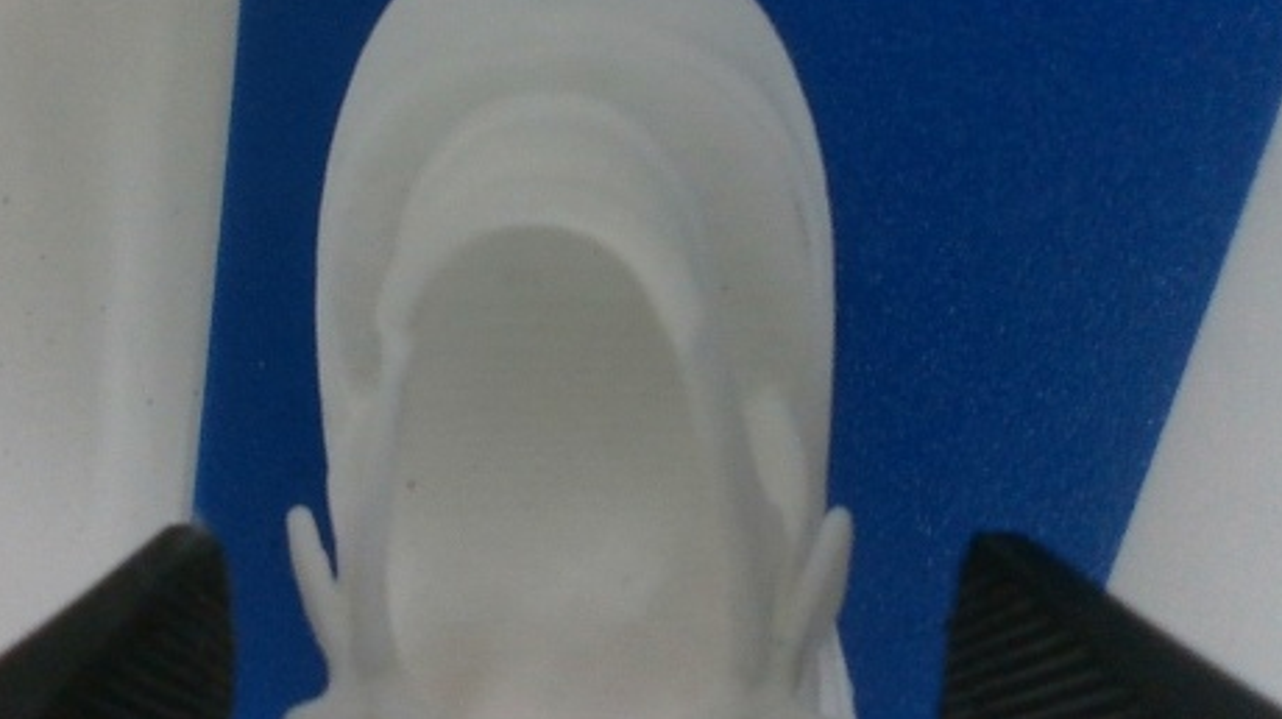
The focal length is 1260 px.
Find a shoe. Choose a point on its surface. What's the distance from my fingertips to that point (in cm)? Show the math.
Where the fingertips would meet: pixel (572, 639), depth ≈ 11.9 cm
Shoe: pixel (569, 349), depth ≈ 13.0 cm
Ahead = object depth − fingertip depth = 13.0 − 11.9 = 1.1 cm
Right of the fingertips ≈ 0.0 cm
Down from the fingertips ≈ -2.7 cm
Distance = √(ahead² + right² + down²) = √(1.1² + 0.0² + (-2.7)²) = 2.9 cm
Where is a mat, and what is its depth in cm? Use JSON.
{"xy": [1015, 124], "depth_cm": 12.4}
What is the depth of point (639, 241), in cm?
12.6
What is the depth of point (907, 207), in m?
0.127
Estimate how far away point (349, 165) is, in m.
0.131
